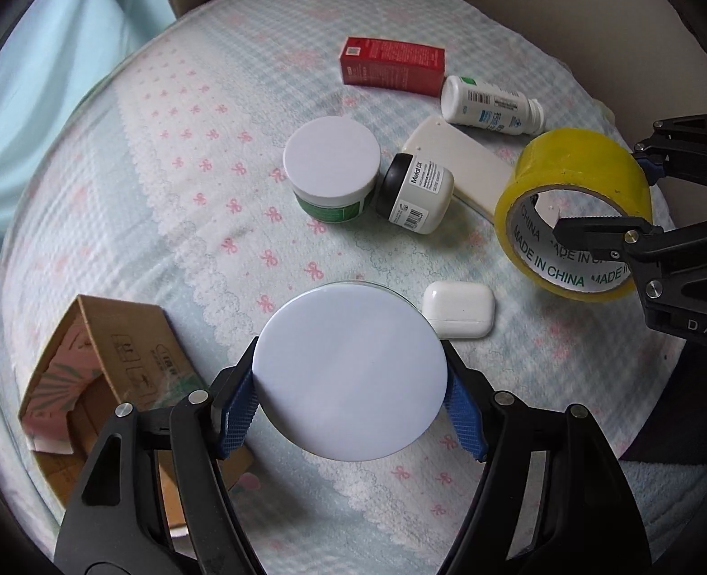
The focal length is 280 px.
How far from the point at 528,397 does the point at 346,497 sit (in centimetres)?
18.4

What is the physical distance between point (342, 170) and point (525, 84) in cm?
28.9

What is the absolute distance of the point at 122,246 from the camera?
0.750ft

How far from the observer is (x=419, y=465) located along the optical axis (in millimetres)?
199

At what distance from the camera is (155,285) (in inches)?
8.90

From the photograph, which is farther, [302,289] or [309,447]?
[302,289]

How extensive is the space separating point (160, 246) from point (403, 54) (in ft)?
1.016

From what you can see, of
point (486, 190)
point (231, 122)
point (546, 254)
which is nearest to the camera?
point (546, 254)

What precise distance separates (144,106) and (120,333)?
33.8cm

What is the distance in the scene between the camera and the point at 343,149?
178mm

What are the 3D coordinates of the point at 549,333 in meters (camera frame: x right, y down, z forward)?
(0.175, 0.044, 0.203)

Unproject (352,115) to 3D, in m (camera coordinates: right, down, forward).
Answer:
(-0.001, -0.168, 0.237)

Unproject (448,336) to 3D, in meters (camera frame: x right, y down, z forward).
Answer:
(0.074, 0.039, 0.207)

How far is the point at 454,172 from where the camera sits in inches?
8.38

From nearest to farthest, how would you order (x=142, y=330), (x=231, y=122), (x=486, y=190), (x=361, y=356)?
(x=361, y=356) → (x=142, y=330) → (x=486, y=190) → (x=231, y=122)

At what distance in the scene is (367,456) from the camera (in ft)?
0.300

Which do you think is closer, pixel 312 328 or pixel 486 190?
pixel 312 328

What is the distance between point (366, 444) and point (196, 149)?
1.000 ft

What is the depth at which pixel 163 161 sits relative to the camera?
23.8cm

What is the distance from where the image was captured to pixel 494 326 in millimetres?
211

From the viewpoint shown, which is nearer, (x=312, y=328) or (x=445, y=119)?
(x=312, y=328)

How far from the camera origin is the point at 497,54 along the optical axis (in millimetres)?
236

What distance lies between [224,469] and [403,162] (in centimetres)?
26.3
